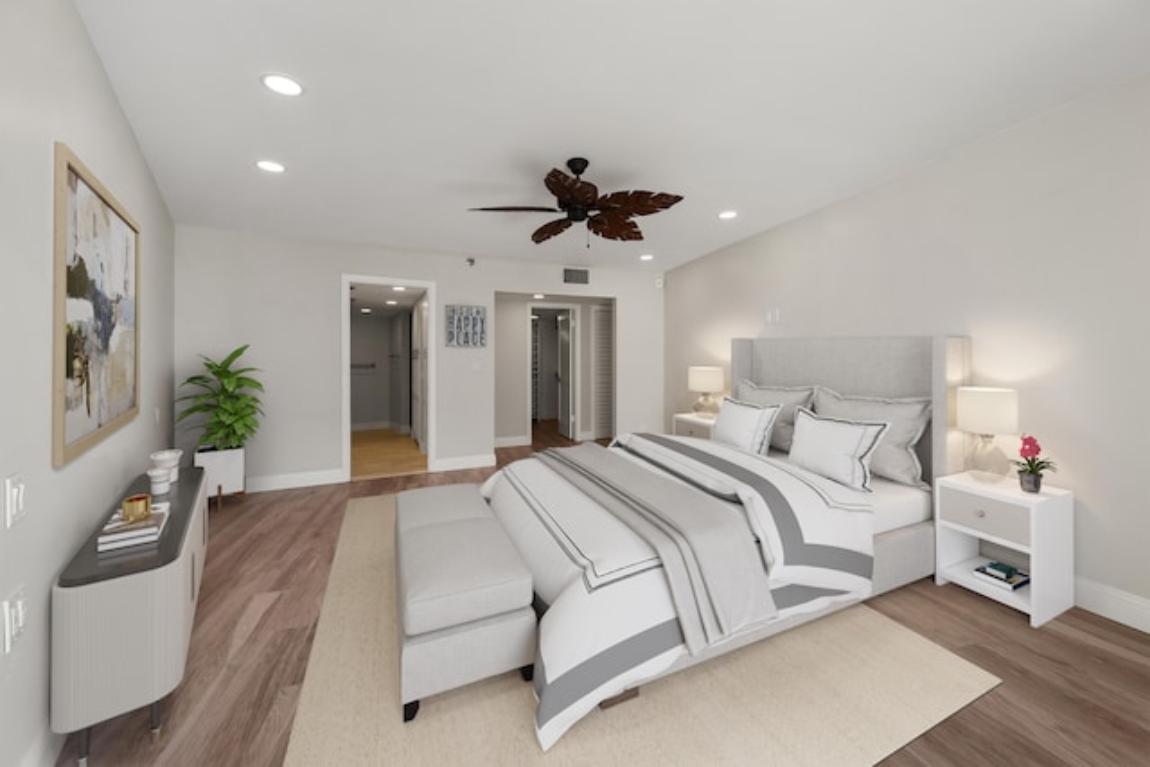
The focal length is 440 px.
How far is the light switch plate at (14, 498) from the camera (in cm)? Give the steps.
Endpoints: (10, 475), (10, 528)
Real size ≈ 14.3 cm
Size in the image = 528 − 475 = 53 px
Depth = focal length × real size / size in the image = 440 × 14.3 / 53 = 118.7 cm
